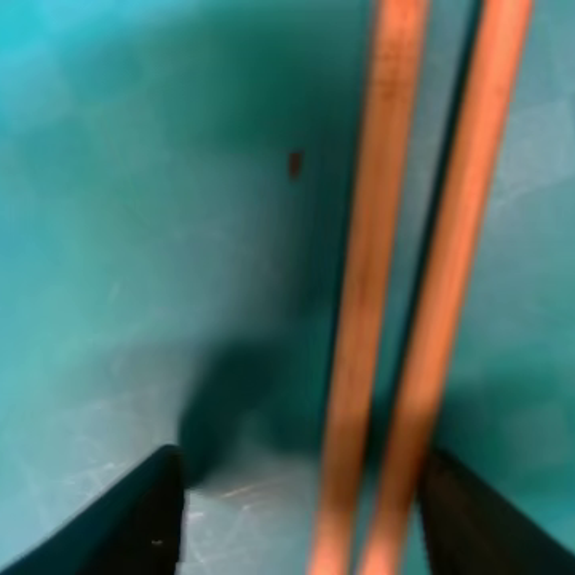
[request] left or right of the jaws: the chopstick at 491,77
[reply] right
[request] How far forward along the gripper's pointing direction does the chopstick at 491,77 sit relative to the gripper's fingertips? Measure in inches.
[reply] ~0.6 in
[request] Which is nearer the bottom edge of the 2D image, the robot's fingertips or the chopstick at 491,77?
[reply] the robot's fingertips
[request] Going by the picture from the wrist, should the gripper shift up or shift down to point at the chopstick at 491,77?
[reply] up
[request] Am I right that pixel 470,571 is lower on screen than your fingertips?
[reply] yes
